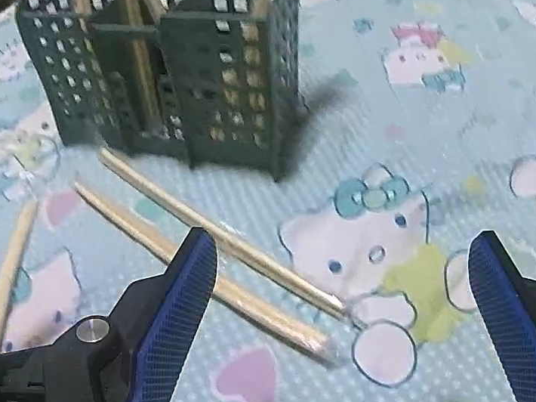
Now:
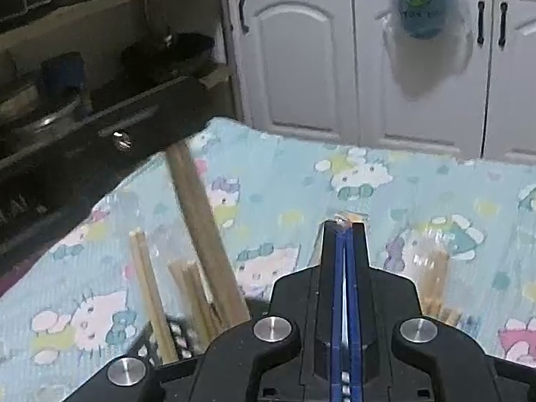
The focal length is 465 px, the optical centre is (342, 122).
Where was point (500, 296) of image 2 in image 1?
[392, 7]
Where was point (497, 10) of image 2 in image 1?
out of view
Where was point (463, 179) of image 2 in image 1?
out of view
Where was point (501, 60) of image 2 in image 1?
out of view
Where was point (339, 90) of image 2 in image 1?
out of view
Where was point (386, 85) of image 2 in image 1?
out of view
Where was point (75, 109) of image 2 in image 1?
out of view
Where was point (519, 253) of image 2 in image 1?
out of view
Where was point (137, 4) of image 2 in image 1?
out of view
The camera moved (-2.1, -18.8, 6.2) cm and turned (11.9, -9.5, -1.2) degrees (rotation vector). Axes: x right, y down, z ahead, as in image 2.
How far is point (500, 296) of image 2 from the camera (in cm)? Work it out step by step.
In image 1: (392, 7)
Lens distortion: too large to triangulate
Depth ~ 41.3 cm
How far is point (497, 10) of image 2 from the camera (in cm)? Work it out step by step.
In image 1: out of view, so can't triangulate
Depth ~ 121.5 cm
